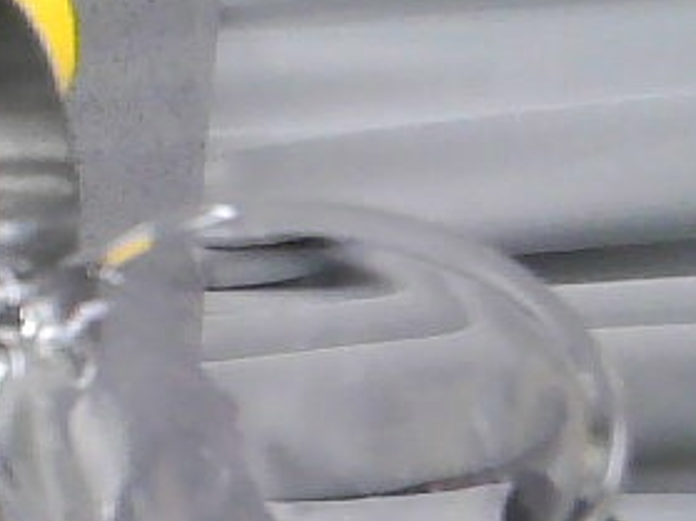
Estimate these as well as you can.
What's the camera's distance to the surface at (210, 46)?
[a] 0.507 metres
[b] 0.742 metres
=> [b] 0.742 metres
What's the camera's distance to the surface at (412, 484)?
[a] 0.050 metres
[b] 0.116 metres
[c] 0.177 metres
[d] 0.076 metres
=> [b] 0.116 metres
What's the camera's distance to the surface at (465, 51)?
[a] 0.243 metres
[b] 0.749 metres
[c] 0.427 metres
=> [b] 0.749 metres
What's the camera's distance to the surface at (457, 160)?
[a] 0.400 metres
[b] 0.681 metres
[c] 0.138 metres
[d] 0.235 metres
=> [b] 0.681 metres
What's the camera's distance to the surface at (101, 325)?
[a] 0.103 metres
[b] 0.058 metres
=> [a] 0.103 metres
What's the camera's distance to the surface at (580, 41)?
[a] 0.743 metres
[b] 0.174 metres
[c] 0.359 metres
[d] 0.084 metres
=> [a] 0.743 metres
